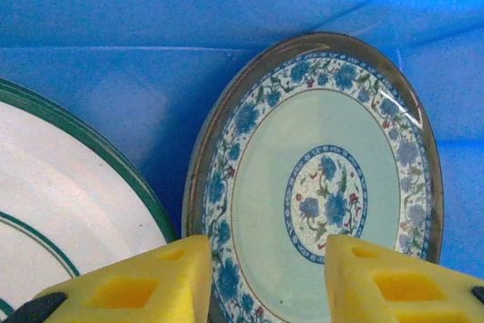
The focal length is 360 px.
Imagine sliding the green-rimmed white plate near (62, 209) to where the blue plastic bin near (125, 10) is: how far left/right, up/down and forward/back does it go, by the camera's axes? (in inches)
right 0.8 inches, up 2.3 inches and back 0.2 inches
Which way across the photo must the teal-patterned plate near (314, 148) be dragged so that it reaches the blue plastic bin near (125, 10)? Answer right or left.
left
With respect to the image's vertical axis, is the green-rimmed white plate near (62, 209) displaced down or up from the teal-patterned plate near (314, 148)?
down
If a person carried the teal-patterned plate near (314, 148) to the green-rimmed white plate near (62, 209), would they be moving it farther from the camera or closer to the camera?
closer
